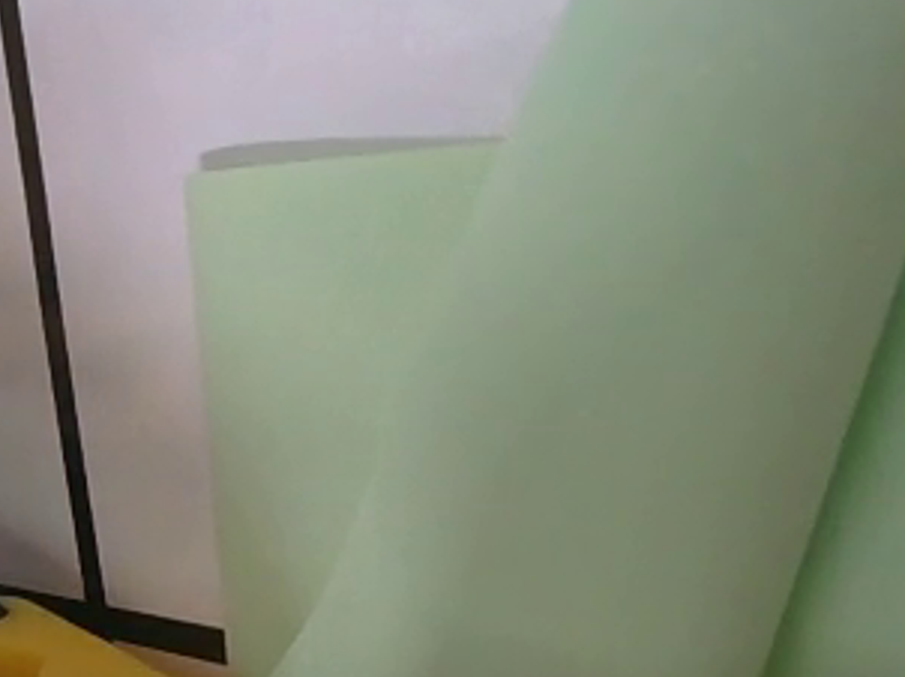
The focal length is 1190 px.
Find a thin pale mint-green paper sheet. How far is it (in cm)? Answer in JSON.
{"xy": [528, 651], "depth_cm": 8.6}
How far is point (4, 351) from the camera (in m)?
0.14
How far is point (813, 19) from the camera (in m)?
0.07
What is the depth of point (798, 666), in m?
0.08
